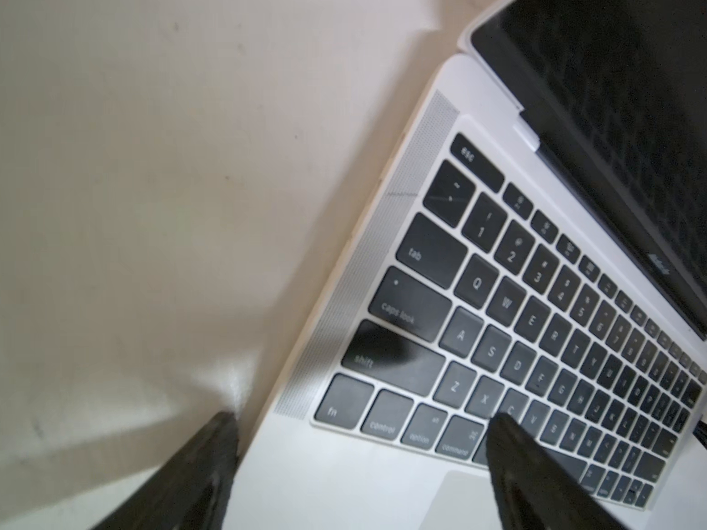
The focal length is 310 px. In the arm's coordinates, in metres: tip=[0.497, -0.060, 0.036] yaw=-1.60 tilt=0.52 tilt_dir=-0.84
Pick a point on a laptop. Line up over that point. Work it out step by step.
Laptop: pixel (527, 290)
Going straight down, the gripper lands at: (352, 408)
Offset right in the picture: about 0.078 m
Offset up in the picture: about 0.033 m
Picture right, in the arm's axes = (cos(yaw), sin(yaw)) = (cos(-1.60), sin(-1.60)) = (-0.029, -1.000)
Picture up, in the arm's axes = (-sin(yaw), cos(yaw)) = (1.000, -0.029)
Move = offset right * picture right + offset up * picture up = 0.078 * (-0.029, -1.000) + 0.033 * (1.000, -0.029) = (0.031, -0.079) m
New position = tip + move = (0.497, -0.060) + (0.031, -0.079) = (0.528, -0.139) m
Distance to move = sqrt(0.031^2 + (-0.079)^2) = 0.085 m
Lined up before moving (within 0.02 m)? 0.085 >= 0.02, so no
